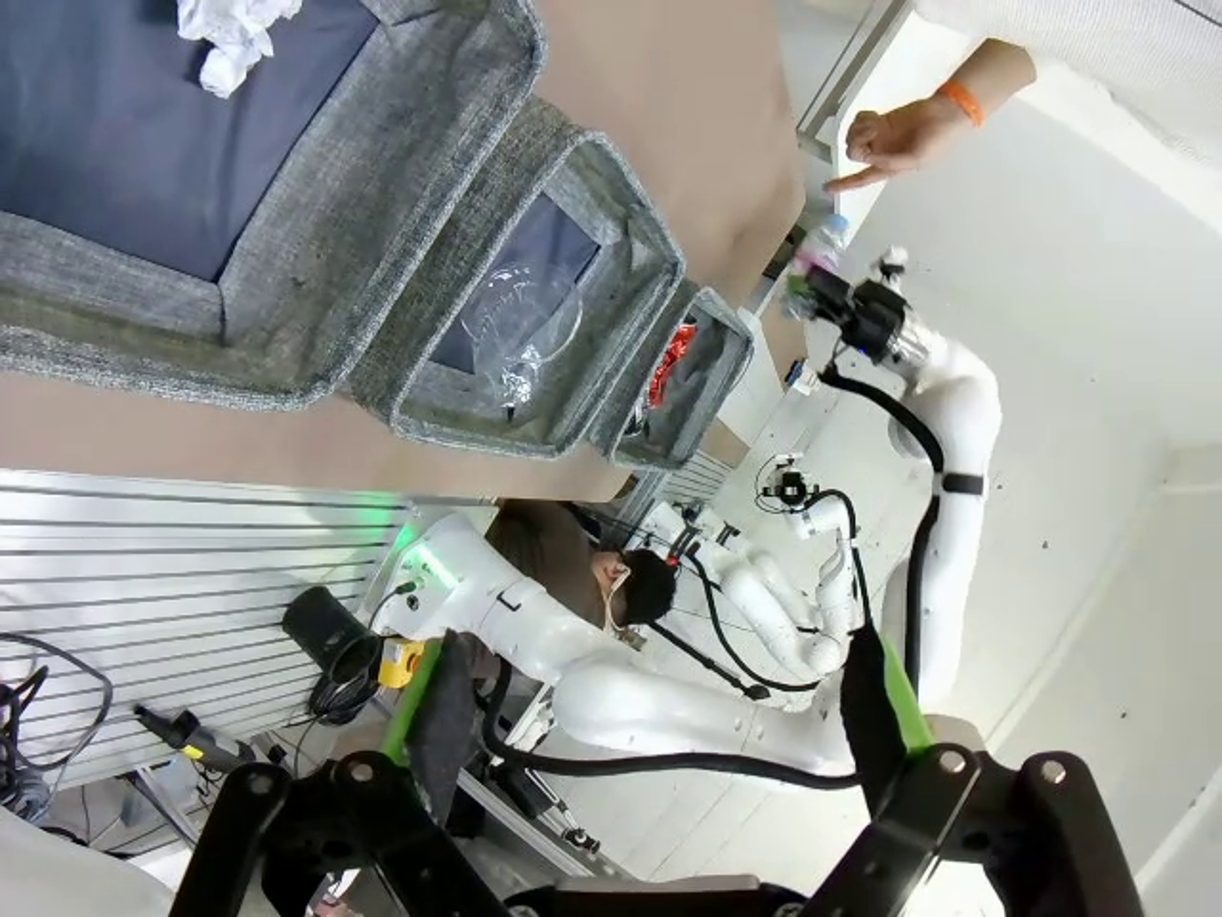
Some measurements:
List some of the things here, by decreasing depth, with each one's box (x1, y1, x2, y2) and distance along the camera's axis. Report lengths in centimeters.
- gray fabric storage bin: [590, 281, 752, 470]; 94.8 cm
- black cylindrical cup: [283, 586, 380, 684]; 78.7 cm
- gray fabric storage bin: [349, 99, 684, 458]; 62.6 cm
- clear plastic packaging: [460, 264, 582, 413]; 57.5 cm
- gray fabric storage bin: [0, 0, 544, 409]; 33.1 cm

